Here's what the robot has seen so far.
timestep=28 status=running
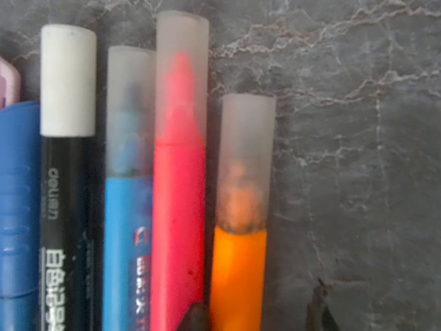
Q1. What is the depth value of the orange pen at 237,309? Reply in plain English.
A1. From the lens, the orange pen at 237,309 is about 92 mm away.

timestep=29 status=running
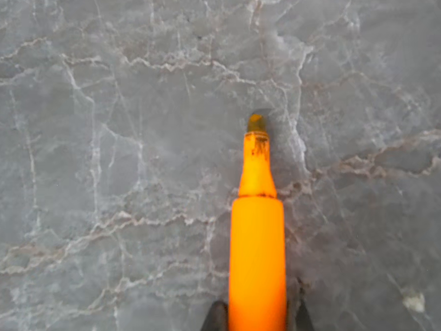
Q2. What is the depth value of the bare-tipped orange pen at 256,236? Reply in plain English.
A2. The camera's distance to the bare-tipped orange pen at 256,236 comes out to 89 mm.

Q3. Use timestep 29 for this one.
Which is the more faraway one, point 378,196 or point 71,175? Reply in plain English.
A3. Looking at point 378,196 and point 71,175, the one further back is point 71,175.

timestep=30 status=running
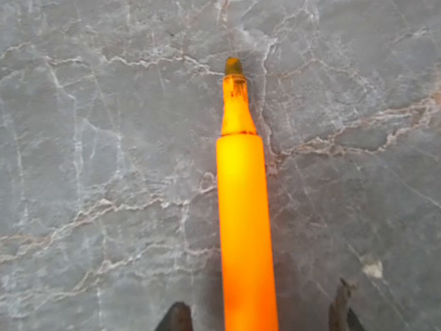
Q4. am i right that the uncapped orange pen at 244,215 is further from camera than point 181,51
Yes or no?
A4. no

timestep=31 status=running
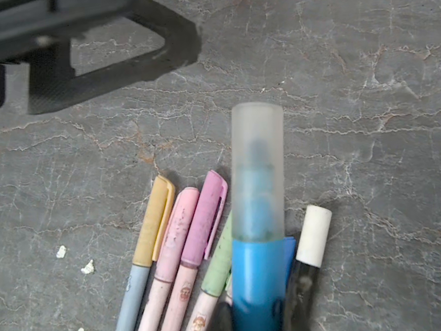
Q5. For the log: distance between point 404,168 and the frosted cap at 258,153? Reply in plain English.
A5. The estimated distance from the frosted cap at 258,153 to point 404,168 is 147 mm.

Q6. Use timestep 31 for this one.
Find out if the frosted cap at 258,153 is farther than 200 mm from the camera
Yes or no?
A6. no

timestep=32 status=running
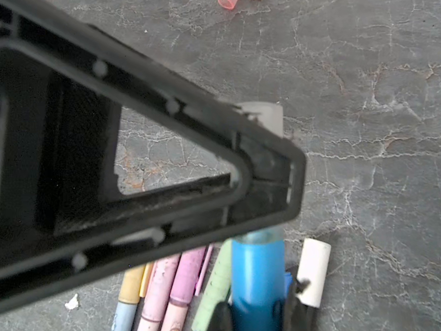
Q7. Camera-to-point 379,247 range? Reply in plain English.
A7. From where the picture was taken, point 379,247 is about 185 mm away.

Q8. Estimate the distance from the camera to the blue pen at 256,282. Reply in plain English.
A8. In this image, the depth of the blue pen at 256,282 is roughly 90 mm.

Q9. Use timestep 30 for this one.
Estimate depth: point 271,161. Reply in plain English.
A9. Seen from the camera, point 271,161 lies at a depth of 111 mm.

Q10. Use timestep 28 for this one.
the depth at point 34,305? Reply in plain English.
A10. The image puts point 34,305 at a depth of 122 mm.

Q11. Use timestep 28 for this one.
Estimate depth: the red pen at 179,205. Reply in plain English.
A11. The camera sees the red pen at 179,205 at a depth of 99 mm.

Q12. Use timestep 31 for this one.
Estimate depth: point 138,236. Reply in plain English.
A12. The range from the camera to point 138,236 is 258 mm.

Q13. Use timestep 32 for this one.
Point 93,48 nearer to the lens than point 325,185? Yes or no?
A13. yes

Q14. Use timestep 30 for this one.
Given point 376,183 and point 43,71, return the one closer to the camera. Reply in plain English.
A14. From the camera's viewpoint, the closer of point 376,183 and point 43,71 is point 376,183.

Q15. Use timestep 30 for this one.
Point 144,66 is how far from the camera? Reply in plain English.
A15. The camera sees point 144,66 at a depth of 127 mm.

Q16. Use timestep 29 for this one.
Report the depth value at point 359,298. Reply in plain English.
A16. Along the camera's viewing axis, point 359,298 is 97 mm out.

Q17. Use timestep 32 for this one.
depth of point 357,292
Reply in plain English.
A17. The estimated depth of point 357,292 from the camera is 184 mm.

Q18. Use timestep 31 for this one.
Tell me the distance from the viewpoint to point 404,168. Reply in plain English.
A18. From where the picture was taken, point 404,168 is about 197 mm away.

